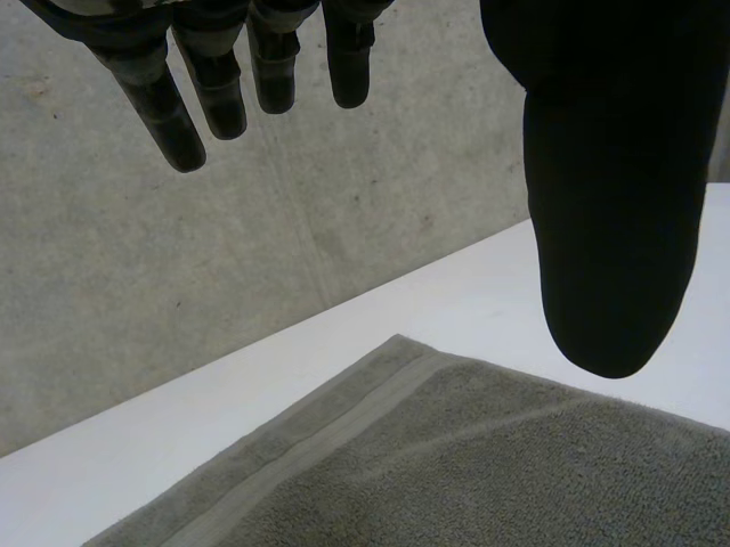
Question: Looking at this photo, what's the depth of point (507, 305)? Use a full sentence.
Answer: In camera coordinates, point (507, 305) has a depth of 54.7cm.

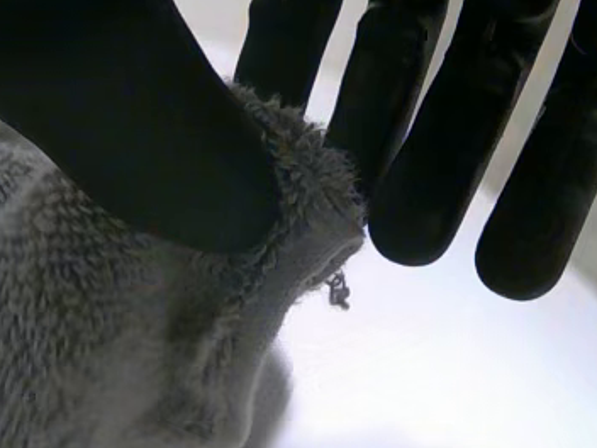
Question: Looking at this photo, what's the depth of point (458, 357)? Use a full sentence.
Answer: In camera coordinates, point (458, 357) has a depth of 43.8cm.

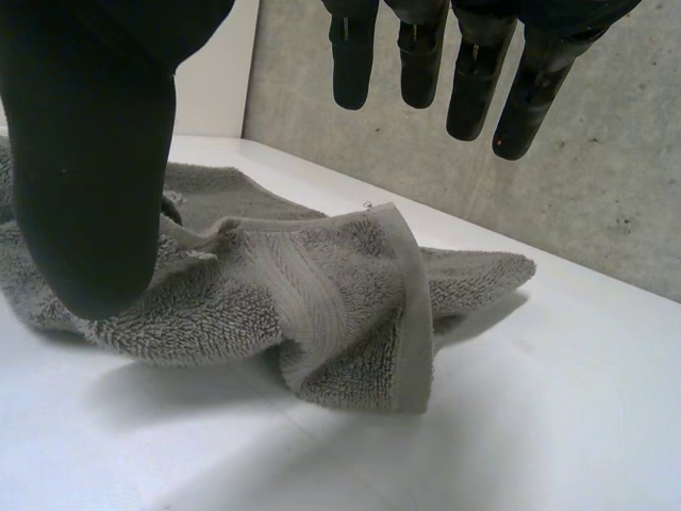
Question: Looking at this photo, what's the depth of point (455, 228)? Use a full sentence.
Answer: In camera coordinates, point (455, 228) has a depth of 63.3cm.

